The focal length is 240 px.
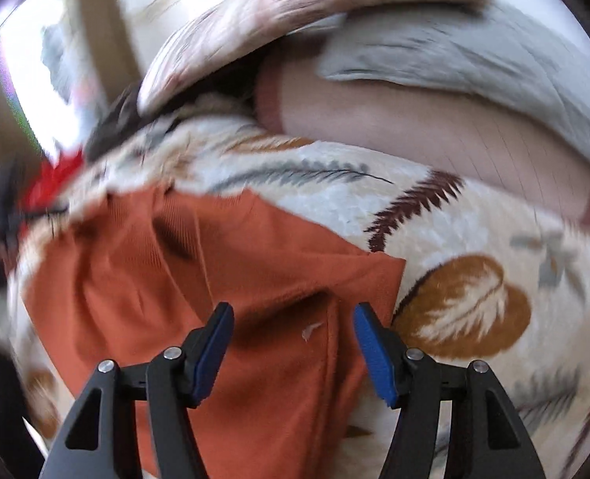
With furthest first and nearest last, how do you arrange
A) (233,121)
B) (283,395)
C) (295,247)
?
1. (233,121)
2. (295,247)
3. (283,395)

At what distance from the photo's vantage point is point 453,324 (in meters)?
0.167

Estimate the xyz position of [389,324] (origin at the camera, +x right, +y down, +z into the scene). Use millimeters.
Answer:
(72, 64, 167)

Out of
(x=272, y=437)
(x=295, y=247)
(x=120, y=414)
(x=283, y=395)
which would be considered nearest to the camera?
(x=120, y=414)

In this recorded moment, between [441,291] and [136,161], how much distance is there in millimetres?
597

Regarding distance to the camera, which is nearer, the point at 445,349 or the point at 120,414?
the point at 120,414

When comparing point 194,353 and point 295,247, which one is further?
point 295,247

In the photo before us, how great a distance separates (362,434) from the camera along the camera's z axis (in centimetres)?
12.4

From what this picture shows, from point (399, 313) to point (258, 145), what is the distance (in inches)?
14.16

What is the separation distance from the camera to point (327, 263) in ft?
0.649

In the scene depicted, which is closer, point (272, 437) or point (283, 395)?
point (272, 437)

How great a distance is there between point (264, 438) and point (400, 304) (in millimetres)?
152

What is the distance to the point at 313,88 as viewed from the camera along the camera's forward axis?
37.0 centimetres

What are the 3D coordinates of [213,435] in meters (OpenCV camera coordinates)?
(-0.056, 0.134, 0.117)

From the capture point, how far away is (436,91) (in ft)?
0.861

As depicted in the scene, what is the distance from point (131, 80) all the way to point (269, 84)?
3.076 feet

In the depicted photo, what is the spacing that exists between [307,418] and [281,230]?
17.4cm

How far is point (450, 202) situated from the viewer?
26.2 cm

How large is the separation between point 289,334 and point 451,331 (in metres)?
0.138

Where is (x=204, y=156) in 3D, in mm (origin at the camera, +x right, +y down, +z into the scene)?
(-168, -155, 408)

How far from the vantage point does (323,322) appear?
6.57 inches

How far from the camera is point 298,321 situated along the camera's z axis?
0.170 m

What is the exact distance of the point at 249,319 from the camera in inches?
6.45
